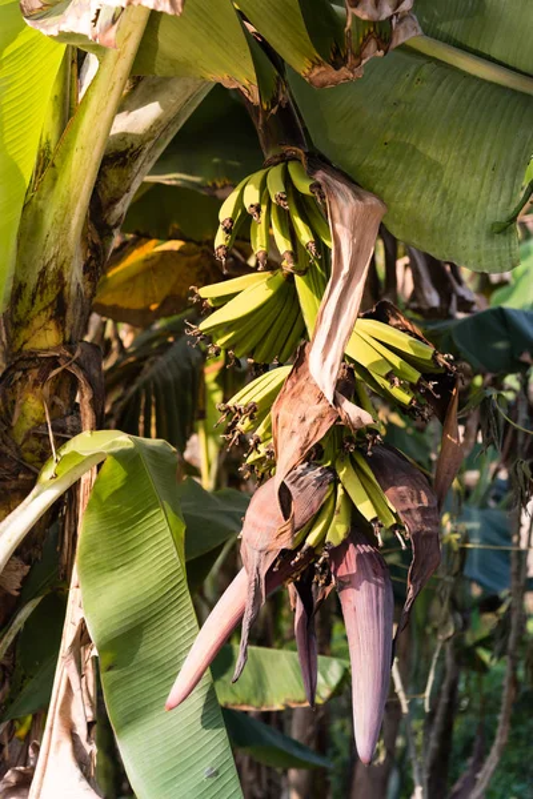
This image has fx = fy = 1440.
Query: Can I get the width of the green banana at [244, 302] in feet?
Result: roughly 0.1 ft
Query: camera to the green banana leaf at [272, 679] distance pls
In feet, please.
Result: roughly 8.5 ft
Query: Would you say the plant stem at [68, 207] or the green banana at [244, 302] is farther from the camera?
Result: the plant stem
Query: Before I go further, how long is the dried leaf sheath at [344, 272] in feet?
Result: roughly 0.8 ft
Query: Checking: how far is the banana bunch at [349, 506] from my camera right now in feet?
Result: roughly 5.2 ft
Query: What is the length of the green banana at [244, 302] at its widest or tallest, whichever is longer in feet?
Result: roughly 0.4 ft
